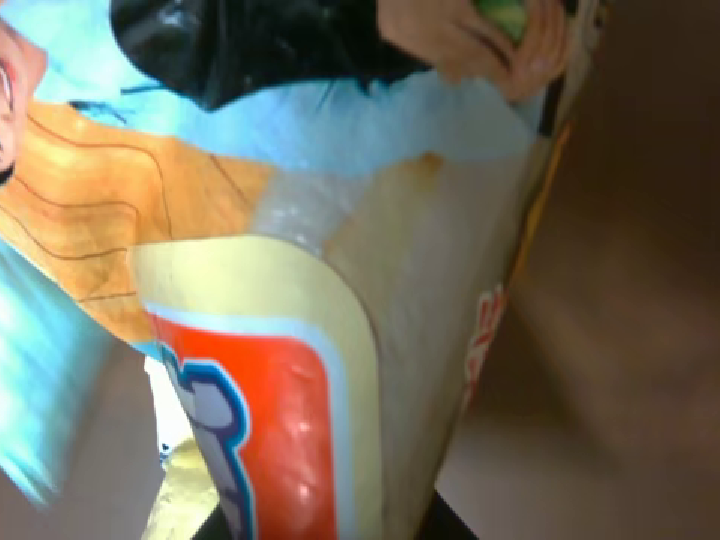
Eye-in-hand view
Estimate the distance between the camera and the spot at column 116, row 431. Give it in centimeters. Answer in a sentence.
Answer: It's roughly 21 centimetres from the lens.
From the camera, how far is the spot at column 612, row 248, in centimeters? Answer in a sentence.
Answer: Its depth is about 20 centimetres.
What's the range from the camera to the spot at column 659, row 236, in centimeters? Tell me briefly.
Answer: 20 centimetres or so.
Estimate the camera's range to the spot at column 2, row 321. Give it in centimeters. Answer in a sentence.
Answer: That's 21 centimetres.
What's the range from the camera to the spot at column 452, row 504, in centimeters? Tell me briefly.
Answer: About 20 centimetres.
